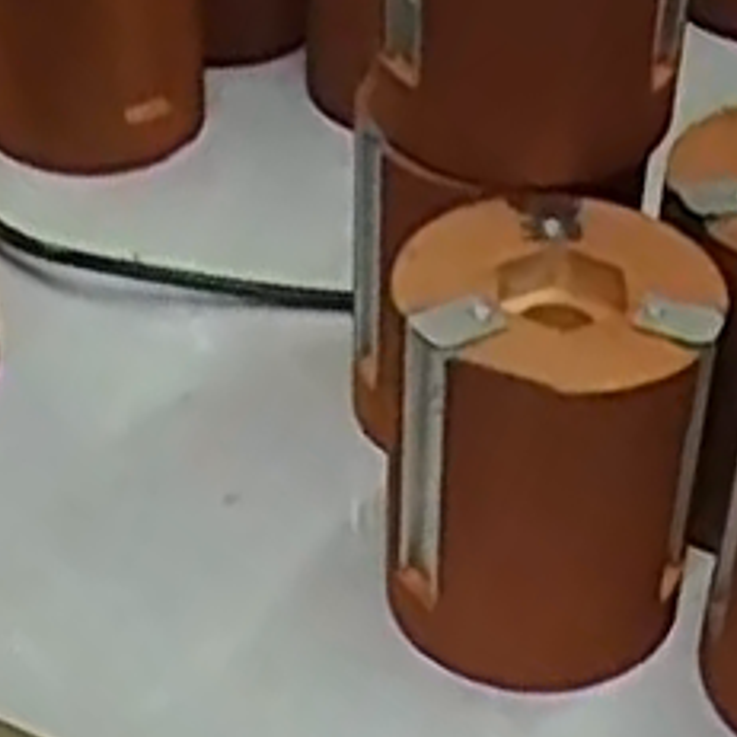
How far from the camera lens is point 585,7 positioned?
0.472m

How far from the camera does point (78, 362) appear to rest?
0.602 meters

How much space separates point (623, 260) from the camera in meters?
0.478

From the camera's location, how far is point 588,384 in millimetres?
433

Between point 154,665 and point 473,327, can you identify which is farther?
point 154,665

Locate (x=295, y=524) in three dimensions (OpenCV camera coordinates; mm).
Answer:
(-21, 45, 547)

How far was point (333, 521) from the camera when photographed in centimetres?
54.6

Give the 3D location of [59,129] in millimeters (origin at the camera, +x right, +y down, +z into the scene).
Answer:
(-109, -83, 689)

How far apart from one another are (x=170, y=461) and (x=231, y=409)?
0.030m

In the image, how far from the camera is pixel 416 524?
48.8 centimetres

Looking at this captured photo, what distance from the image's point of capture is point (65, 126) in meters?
0.688

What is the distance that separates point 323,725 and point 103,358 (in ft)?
0.559

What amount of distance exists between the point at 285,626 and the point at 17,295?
0.169 m

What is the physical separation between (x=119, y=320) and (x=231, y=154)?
0.127 m

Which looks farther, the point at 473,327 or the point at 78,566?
the point at 78,566

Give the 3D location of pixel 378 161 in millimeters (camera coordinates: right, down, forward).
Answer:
(3, -54, 514)

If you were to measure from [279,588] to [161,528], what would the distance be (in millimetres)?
42

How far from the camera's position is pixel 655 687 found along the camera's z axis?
1.612 ft

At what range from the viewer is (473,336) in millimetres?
442

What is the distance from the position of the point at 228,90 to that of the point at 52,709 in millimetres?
312
